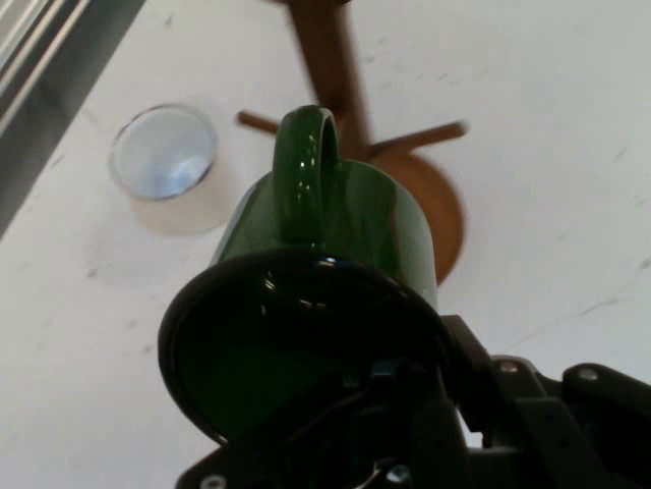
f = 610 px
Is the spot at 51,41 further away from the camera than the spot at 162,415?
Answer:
Yes
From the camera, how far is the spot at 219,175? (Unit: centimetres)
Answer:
50.1
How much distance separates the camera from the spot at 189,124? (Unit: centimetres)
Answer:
50.8
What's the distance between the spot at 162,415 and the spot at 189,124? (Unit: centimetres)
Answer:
23.5
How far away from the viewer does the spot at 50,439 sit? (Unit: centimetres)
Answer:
49.6
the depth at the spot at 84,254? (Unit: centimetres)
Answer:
55.7
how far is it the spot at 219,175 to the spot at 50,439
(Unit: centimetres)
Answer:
25.0
